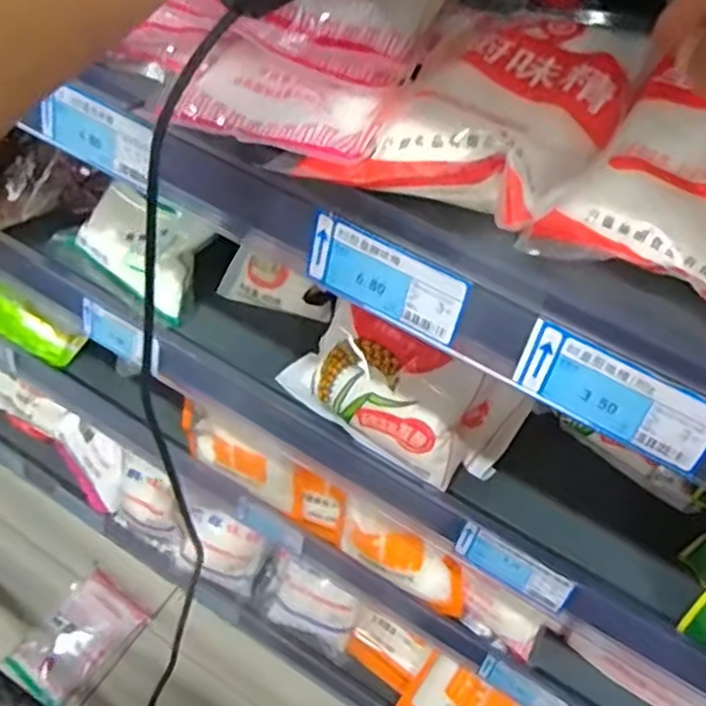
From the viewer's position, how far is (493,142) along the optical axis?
287 millimetres

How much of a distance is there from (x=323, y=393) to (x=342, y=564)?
1.736 ft

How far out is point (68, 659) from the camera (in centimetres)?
104.4

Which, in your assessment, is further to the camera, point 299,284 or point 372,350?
point 299,284

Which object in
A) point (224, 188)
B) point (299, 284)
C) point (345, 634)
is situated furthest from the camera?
point (345, 634)

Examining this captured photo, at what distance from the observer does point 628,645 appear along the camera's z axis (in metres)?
0.625

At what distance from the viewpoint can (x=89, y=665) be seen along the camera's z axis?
1.046m

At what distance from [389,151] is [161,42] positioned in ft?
0.537

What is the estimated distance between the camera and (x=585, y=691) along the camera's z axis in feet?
2.077

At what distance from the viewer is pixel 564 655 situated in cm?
64.3

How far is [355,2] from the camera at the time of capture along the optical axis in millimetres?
335

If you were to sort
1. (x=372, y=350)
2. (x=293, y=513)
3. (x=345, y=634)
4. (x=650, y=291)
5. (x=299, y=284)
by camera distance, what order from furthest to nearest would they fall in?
(x=345, y=634)
(x=293, y=513)
(x=299, y=284)
(x=372, y=350)
(x=650, y=291)

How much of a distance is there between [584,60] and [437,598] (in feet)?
1.548

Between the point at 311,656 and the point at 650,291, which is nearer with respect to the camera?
the point at 650,291

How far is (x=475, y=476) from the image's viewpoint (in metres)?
0.501

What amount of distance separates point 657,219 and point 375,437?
259 millimetres

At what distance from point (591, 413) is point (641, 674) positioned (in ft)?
1.382

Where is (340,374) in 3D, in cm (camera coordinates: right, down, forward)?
(-0.8, 1.5, 50.5)

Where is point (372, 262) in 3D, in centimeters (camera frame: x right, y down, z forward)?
(1.0, -4.4, 35.1)

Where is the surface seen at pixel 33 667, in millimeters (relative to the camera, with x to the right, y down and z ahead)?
(-450, 445, 1045)

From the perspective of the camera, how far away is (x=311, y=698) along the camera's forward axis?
0.994m

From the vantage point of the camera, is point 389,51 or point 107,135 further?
point 107,135

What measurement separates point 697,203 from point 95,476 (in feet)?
2.889
